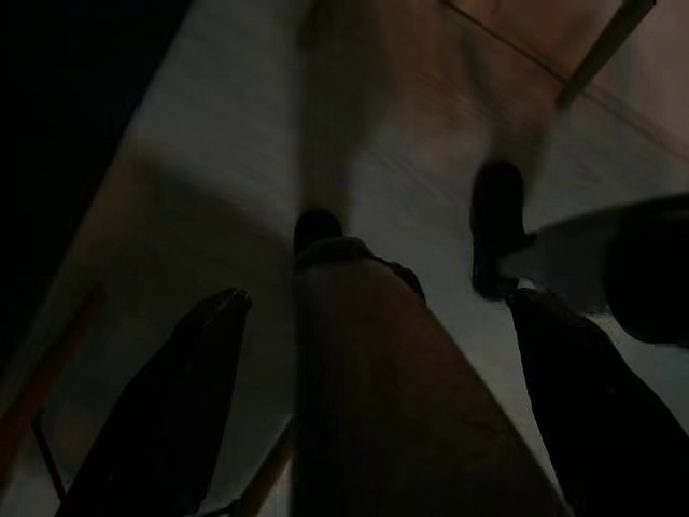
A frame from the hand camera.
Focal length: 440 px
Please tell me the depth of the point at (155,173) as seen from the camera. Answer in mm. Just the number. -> 577
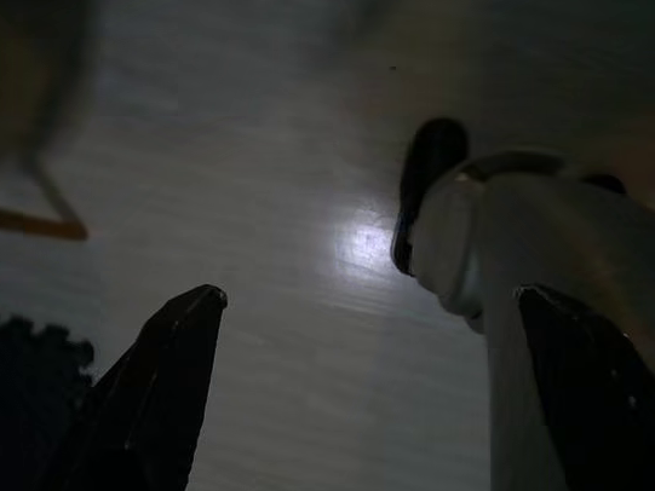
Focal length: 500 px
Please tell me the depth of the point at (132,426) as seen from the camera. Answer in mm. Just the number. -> 69
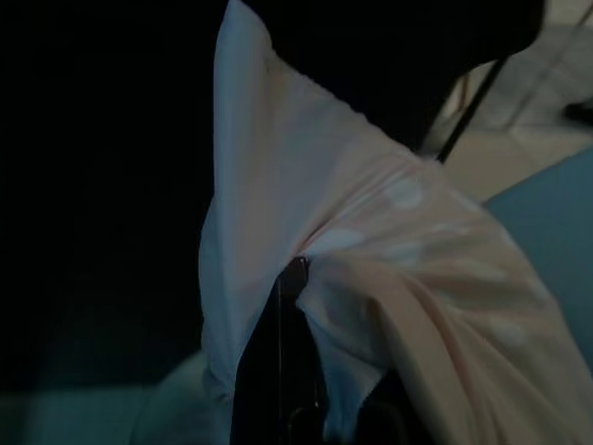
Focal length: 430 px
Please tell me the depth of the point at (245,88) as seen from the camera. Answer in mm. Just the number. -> 132
